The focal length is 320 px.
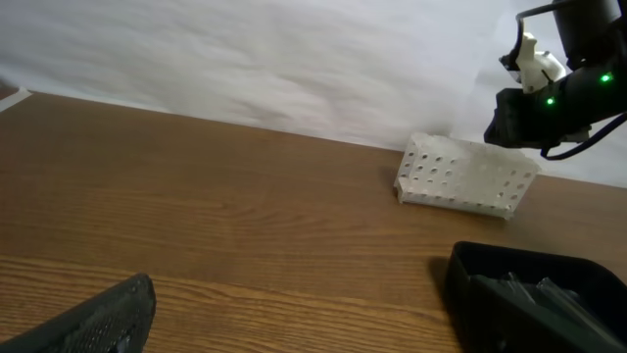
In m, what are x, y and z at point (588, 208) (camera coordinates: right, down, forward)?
(0.504, 0.056, 0.563)

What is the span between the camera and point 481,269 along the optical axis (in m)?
0.356

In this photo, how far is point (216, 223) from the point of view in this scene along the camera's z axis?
378 millimetres

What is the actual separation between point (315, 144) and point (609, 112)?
41.3cm

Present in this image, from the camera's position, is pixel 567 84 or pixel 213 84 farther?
pixel 213 84

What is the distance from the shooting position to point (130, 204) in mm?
380

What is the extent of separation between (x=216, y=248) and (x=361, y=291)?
16.1 centimetres

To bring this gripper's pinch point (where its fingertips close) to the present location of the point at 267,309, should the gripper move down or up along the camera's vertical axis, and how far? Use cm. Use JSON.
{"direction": "down", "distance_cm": 8.5}

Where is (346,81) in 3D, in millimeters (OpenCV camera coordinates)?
(73, -176, 584)

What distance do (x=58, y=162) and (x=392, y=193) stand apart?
48.1 centimetres

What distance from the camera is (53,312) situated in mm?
254

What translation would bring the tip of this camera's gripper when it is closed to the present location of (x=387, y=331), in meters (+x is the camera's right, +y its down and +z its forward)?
(0.074, 0.106, 0.193)

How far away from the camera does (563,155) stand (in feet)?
1.285

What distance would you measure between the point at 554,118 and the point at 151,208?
46.5cm

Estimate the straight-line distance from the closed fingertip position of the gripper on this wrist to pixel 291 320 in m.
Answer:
0.209

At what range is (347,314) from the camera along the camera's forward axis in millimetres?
298

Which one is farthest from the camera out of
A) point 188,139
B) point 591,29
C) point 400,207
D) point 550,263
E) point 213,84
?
point 213,84

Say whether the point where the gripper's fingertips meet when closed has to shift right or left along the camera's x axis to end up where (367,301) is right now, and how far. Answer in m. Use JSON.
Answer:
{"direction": "right", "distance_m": 0.060}

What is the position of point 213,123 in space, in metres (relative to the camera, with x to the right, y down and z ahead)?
(-0.182, -0.106, 0.619)

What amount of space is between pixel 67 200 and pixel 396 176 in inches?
18.62

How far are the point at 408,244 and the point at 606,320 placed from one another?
0.697ft

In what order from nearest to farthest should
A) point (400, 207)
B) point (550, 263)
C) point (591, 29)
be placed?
1. point (591, 29)
2. point (550, 263)
3. point (400, 207)

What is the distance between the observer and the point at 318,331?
0.914 feet

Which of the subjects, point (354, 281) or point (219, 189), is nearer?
point (354, 281)

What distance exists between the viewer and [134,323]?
0.089 m

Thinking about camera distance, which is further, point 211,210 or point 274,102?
point 274,102

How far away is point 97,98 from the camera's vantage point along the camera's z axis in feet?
2.005
